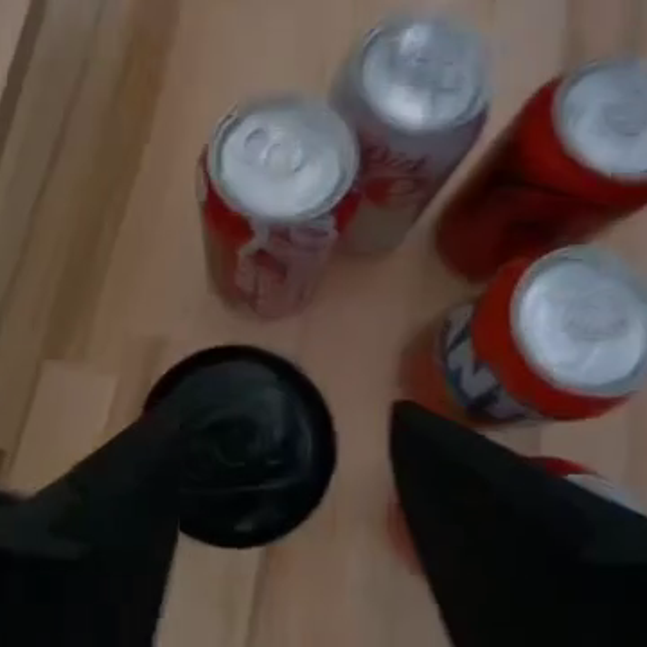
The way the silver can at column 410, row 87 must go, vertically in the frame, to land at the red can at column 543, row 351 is down.
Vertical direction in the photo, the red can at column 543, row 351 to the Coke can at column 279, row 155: up.
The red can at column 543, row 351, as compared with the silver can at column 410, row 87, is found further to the right in the image.
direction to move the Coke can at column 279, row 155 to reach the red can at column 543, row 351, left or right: right
